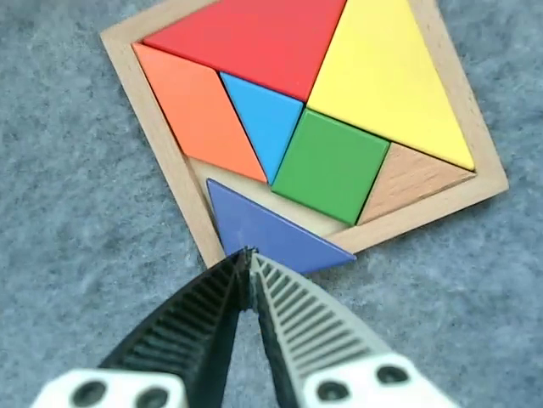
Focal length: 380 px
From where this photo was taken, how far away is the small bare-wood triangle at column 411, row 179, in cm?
It's roughly 15cm from the lens.

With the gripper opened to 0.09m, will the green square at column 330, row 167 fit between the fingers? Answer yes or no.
yes

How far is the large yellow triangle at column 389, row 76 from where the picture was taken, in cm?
Roughly 14cm from the viewpoint.

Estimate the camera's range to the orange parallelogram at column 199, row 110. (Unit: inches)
6in, roughly.

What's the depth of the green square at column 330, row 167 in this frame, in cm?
Maybe 15cm.

